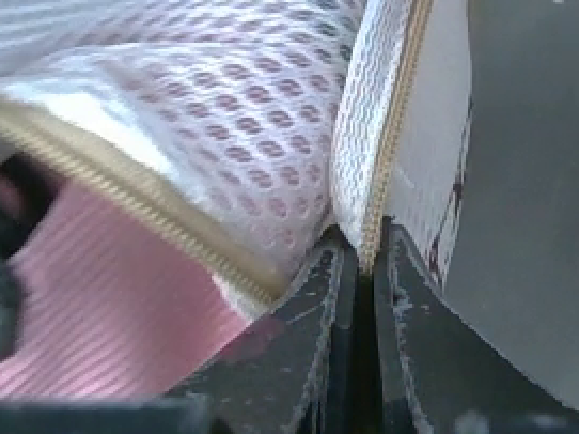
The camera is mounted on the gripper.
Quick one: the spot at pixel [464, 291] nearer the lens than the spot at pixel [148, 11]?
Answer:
no
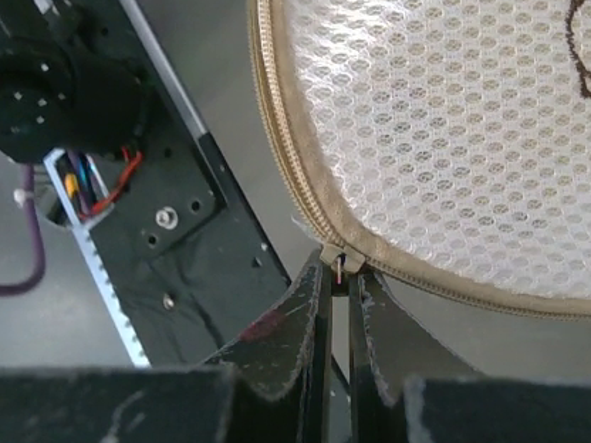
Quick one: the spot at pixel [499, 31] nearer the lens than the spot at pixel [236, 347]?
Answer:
no
